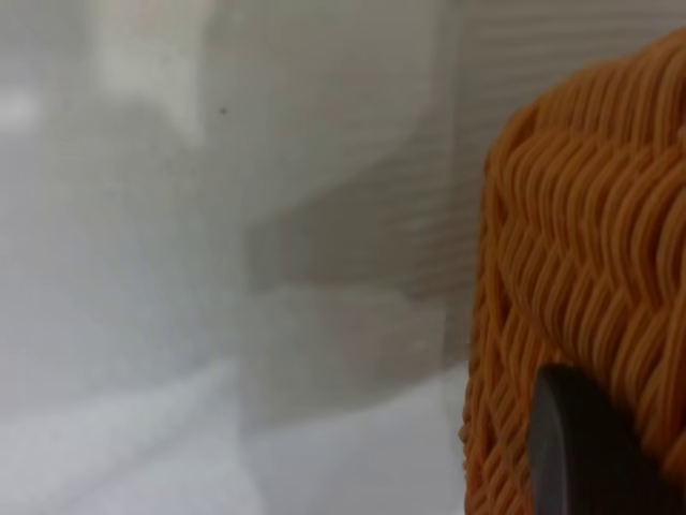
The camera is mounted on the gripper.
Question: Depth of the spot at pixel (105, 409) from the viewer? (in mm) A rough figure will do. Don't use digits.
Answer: One hundred seventy-eight millimetres

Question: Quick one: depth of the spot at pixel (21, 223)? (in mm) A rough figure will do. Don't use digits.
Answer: One hundred fifty-four millimetres

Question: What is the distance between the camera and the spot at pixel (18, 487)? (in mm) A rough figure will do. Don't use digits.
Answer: One hundred seventy-two millimetres

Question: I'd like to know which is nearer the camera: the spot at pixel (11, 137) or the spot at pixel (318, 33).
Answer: The spot at pixel (11, 137)

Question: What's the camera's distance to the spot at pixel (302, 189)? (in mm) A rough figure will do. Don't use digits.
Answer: One hundred eighty-nine millimetres

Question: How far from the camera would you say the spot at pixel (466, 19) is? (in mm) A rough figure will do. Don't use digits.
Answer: One hundred eighty-nine millimetres

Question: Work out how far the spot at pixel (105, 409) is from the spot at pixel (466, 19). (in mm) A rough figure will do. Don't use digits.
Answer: One hundred forty-seven millimetres

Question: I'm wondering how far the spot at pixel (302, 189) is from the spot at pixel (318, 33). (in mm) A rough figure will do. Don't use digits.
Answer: Forty-two millimetres

